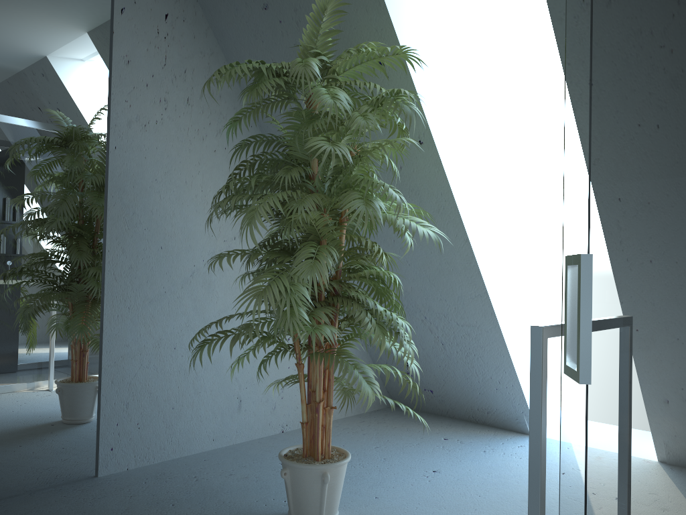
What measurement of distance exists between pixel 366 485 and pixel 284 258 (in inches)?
48.7

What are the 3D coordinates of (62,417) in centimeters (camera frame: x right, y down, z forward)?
(-125, 71, 265)

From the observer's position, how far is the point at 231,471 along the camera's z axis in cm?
288

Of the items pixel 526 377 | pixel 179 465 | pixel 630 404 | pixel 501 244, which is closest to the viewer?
pixel 630 404

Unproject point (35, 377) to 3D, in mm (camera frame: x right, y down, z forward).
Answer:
(-1330, 520, 2567)

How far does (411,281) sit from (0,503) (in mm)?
2261

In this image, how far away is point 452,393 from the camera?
389 cm

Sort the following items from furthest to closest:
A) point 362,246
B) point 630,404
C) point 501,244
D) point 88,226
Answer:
point 501,244 → point 88,226 → point 362,246 → point 630,404

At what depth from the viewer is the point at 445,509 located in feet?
8.09

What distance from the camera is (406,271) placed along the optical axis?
3458 mm

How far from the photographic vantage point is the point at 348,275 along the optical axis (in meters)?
2.29

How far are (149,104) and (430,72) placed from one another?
4.54ft

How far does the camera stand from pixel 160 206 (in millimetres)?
2991

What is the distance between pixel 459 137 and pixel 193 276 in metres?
1.55

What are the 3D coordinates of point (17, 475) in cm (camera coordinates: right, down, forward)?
(-138, 92, 252)

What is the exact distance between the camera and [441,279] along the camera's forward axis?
3327 mm

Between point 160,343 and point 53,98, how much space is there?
1.24m

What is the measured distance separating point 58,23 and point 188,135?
0.77m

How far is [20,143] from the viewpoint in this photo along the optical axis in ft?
8.28

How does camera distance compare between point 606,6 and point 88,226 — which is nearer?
point 606,6

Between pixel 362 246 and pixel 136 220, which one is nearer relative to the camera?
pixel 362 246

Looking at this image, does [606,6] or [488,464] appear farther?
[488,464]

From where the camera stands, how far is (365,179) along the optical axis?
2053 mm
